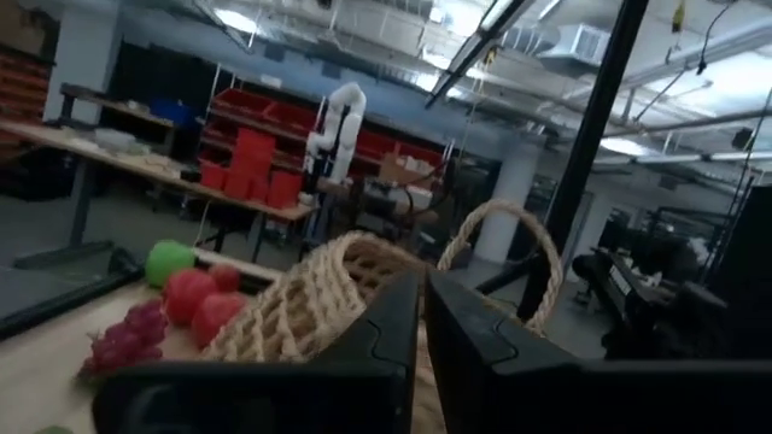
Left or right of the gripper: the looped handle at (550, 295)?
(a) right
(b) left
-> (a) right
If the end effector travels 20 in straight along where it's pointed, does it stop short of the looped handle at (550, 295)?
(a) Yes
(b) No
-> (b) No
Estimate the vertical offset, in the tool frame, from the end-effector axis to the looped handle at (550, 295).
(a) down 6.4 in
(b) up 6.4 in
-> (a) down 6.4 in
